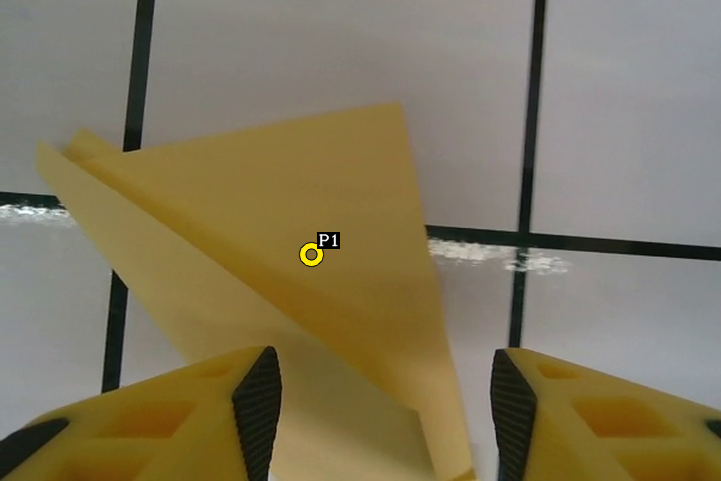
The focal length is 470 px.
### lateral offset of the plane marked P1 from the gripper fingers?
1.8 centimeters to the left.

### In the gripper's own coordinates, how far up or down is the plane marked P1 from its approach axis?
0.7 centimeters up.

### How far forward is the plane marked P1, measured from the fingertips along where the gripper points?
~3.0 centimeters.

